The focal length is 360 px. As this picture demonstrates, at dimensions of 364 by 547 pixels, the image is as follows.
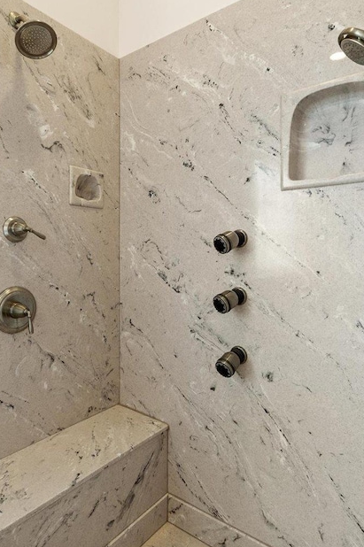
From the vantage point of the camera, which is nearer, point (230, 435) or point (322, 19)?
point (322, 19)

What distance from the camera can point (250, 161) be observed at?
122 cm

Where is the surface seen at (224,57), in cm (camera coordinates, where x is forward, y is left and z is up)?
(124, -15, 77)

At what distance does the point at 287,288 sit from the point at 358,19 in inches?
31.2

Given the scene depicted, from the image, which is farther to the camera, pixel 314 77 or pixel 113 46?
pixel 113 46

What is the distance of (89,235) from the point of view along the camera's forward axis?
147 centimetres

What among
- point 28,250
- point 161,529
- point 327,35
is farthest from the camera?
point 161,529

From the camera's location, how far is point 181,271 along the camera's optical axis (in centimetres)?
142

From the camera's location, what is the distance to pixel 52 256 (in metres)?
1.33

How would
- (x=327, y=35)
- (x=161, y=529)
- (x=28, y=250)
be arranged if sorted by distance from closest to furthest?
(x=327, y=35), (x=28, y=250), (x=161, y=529)

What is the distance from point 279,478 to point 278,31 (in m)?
1.43

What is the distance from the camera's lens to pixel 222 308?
117 cm

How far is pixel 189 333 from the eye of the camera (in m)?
1.41

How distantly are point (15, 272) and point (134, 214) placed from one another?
547 millimetres

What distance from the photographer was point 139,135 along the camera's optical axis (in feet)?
4.92

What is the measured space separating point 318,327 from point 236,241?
0.36 meters

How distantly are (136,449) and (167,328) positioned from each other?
44cm

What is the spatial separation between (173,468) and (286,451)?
19.9 inches

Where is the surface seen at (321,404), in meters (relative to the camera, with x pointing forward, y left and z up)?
(1.13, -0.41, -0.38)

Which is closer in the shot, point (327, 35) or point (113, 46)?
point (327, 35)

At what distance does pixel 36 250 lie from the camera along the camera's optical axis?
128cm

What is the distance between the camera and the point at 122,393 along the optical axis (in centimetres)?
164

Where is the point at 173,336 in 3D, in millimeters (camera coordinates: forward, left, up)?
(1457, 38, -245)
